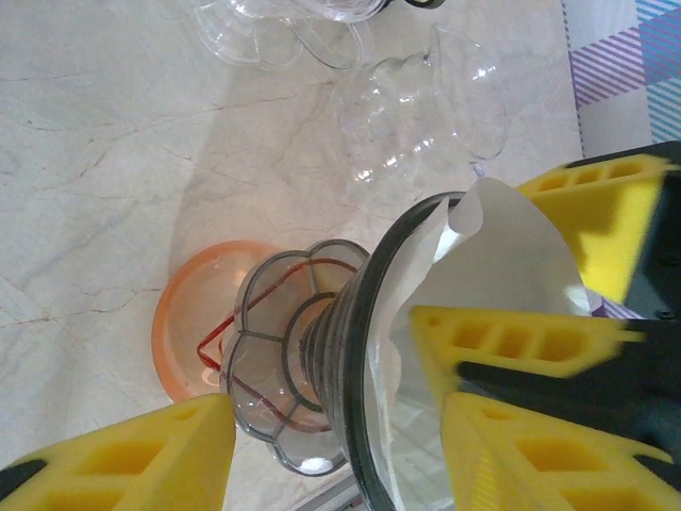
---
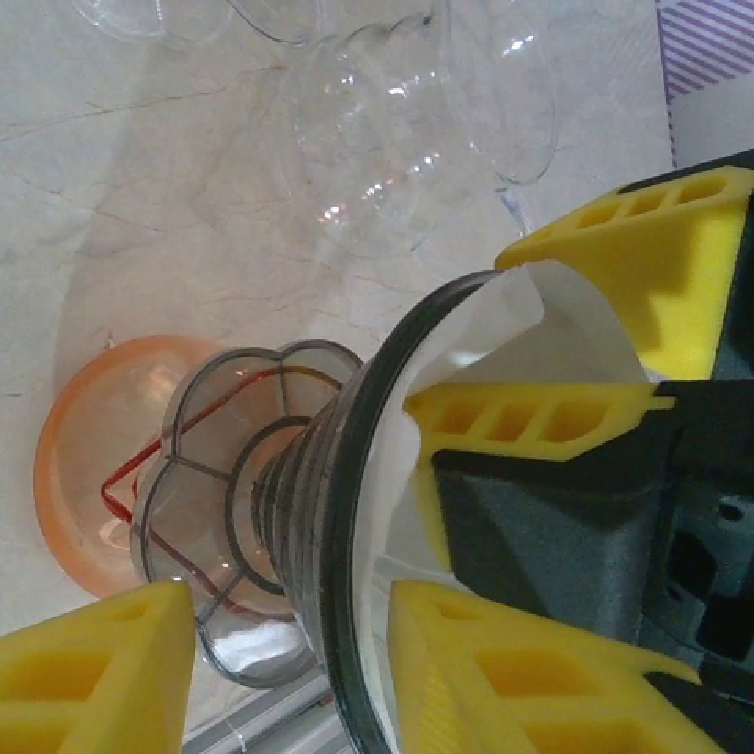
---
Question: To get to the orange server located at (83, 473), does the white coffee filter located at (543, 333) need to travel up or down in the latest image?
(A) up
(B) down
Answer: B

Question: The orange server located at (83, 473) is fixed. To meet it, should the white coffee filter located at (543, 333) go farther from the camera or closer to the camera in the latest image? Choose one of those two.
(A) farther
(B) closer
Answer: A

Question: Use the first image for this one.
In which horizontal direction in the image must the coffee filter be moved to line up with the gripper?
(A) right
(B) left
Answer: B

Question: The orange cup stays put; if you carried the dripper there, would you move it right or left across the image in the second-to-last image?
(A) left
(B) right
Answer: A

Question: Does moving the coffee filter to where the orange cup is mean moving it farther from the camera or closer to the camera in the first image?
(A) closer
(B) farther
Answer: B

